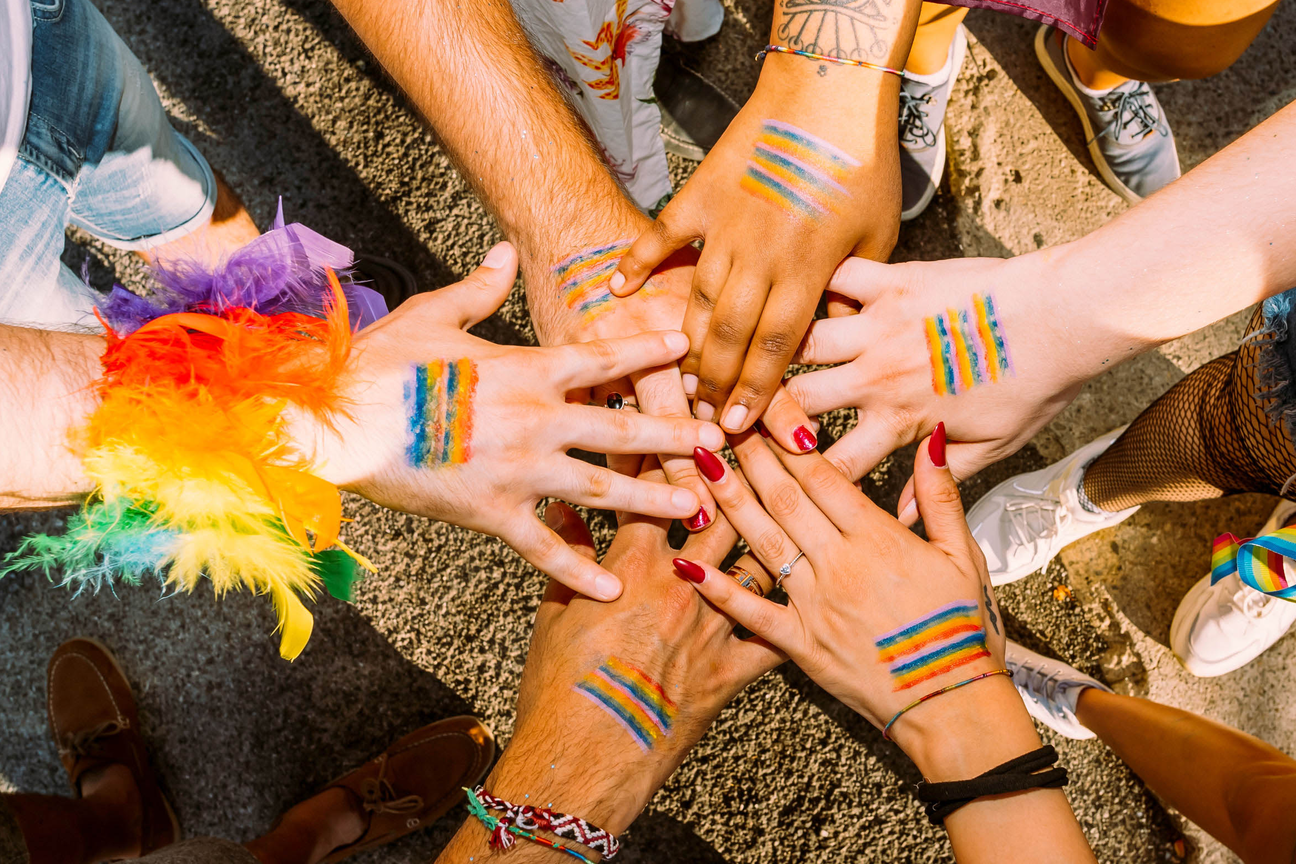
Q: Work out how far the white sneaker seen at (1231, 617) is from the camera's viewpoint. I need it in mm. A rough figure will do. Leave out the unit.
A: 989
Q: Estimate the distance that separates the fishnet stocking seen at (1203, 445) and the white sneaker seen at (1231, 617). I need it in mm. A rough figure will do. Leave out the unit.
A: 193
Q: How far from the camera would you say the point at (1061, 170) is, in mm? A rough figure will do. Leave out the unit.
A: 1170
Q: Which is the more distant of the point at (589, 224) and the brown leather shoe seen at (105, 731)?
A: brown leather shoe seen at (105, 731)
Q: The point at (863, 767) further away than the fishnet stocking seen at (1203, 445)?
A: Yes.
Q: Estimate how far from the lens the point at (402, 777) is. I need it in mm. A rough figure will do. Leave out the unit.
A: 1005
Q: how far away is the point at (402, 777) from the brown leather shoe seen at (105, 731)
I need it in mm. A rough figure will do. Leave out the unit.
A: 274
